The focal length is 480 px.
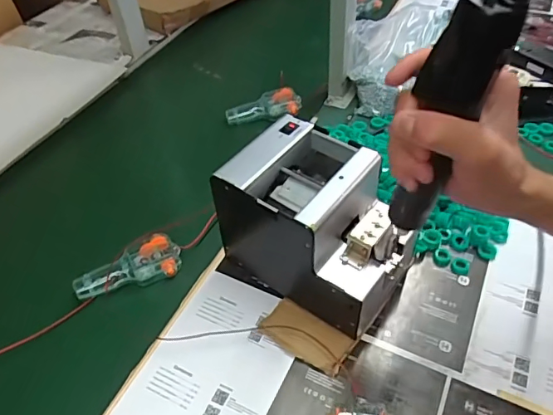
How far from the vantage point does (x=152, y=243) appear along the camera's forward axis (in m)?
0.595

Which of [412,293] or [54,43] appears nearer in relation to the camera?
[412,293]

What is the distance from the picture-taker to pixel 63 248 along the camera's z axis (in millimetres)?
856

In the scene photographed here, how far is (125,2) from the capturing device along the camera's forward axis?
0.894 m

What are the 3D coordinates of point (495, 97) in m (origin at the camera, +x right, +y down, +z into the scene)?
(0.144, -0.072, 0.314)

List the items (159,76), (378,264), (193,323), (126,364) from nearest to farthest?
(378,264), (193,323), (126,364), (159,76)

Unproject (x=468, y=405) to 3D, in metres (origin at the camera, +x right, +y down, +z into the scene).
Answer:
(0.185, 0.191, 0.460)

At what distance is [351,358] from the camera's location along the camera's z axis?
0.492 m

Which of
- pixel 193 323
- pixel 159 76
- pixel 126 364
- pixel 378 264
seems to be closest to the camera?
pixel 378 264

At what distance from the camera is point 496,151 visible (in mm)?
307

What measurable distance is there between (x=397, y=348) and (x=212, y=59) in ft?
2.578

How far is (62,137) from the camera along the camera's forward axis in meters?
0.864

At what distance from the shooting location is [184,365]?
49.2cm

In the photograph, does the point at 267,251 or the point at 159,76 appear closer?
the point at 267,251

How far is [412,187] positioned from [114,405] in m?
0.352

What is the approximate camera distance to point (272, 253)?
0.574 meters

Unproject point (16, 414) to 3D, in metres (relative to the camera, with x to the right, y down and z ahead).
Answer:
(-0.435, 0.346, 0.795)

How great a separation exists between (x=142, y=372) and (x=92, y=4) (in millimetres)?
997

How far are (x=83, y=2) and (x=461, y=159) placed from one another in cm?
115.4

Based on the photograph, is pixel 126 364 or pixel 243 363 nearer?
pixel 243 363

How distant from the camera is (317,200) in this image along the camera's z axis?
0.444m

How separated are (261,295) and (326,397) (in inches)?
5.34

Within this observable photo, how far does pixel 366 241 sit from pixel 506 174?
16.6cm
